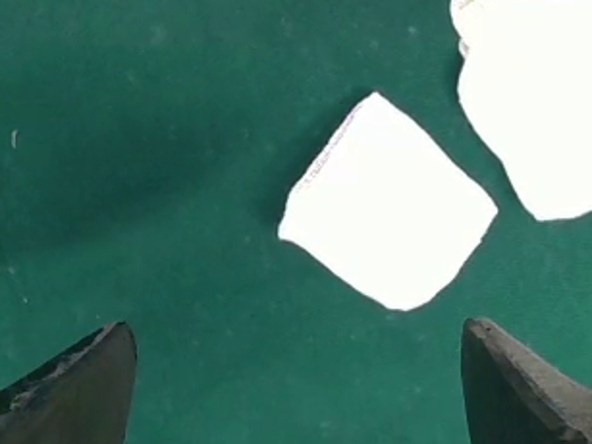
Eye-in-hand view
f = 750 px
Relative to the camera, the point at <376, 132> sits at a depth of 210 millimeters.
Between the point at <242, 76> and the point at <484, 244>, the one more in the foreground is the point at <242, 76>.
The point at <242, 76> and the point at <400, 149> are 51 millimeters apart.
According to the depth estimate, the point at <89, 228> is 195 millimeters from the camera.
